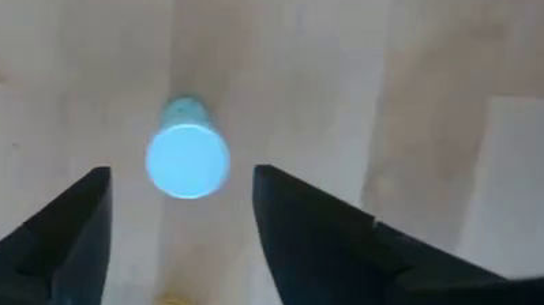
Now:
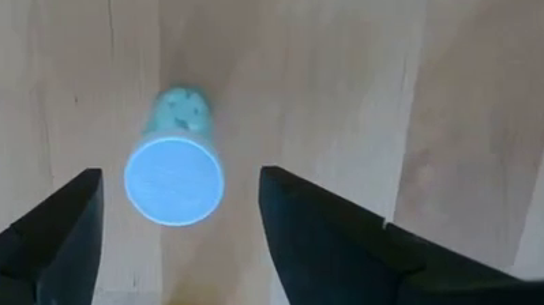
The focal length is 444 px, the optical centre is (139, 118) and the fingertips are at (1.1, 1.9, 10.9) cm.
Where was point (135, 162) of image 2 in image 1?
[157, 143]
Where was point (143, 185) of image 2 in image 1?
[163, 163]
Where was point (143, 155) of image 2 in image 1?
[164, 138]
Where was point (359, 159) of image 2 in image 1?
[331, 167]
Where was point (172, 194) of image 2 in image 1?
[185, 171]
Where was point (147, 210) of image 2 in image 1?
[163, 185]
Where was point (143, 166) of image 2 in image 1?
[164, 147]
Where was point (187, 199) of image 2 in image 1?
[197, 176]
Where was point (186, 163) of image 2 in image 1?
[198, 148]
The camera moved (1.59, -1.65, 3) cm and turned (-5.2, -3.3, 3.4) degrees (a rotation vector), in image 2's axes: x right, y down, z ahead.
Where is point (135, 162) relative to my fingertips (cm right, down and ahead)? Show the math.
Same point in image 1: (157, 143)
Lens distortion: small
With the camera's turn undone = (157, 143) rotated by (5.2, 3.3, -3.4) degrees = (183, 101)
Parallax in y = 101 - 162 = -61 px
Pixels from centre = 101 - 118 = -17 px
Depth = (focal length * move down - pixels from centre * move ahead) / parallax = (444 * (-1.65) - (-17) * 3) / (-61) = (-732.6 - (-51)) / (-61) = -681.6 / (-61) = 11.2 cm
Right of the camera = (x - centre x) * depth / focal length = (135 - 139) * 11.2 / 444 = -0.1 cm
Down from the camera = (y - centre y) * depth / focal length = (162 - 118) * 11.2 / 444 = 1.1 cm
Offset = (right, down, depth) - fingertips = (-0.1, 1.1, 11.2) - (1.1, 1.9, 10.9) = (-1.2, -0.8, 0.3) cm
If I closed now, would that point be between the fingertips? maybe
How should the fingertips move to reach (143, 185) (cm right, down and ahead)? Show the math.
Same point in image 1: (163, 163)
Lens distortion: small
With the camera's turn undone = (163, 163) rotated by (5.2, 3.3, -3.4) degrees = (190, 120)
Parallax in y = 120 - 185 = -65 px
Pixels from centre = 120 - 118 = 2 px
Depth = (focal length * move down - pixels from centre * move ahead) / parallax = (444 * (-1.65) - 2 * 3) / (-65) = (-732.6 - 6) / (-65) = -738.6 / (-65) = 11.4 cm
Right of the camera = (x - centre x) * depth / focal length = (143 - 139) * 11.4 / 444 = 0.1 cm
Down from the camera = (y - centre y) * depth / focal length = (185 - 118) * 11.4 / 444 = 1.7 cm
Offset = (right, down, depth) - fingertips = (0.1, 1.7, 11.4) - (1.1, 1.9, 10.9) = (-1.0, -0.2, 0.5) cm
If I closed now, would that point be between the fingertips? yes
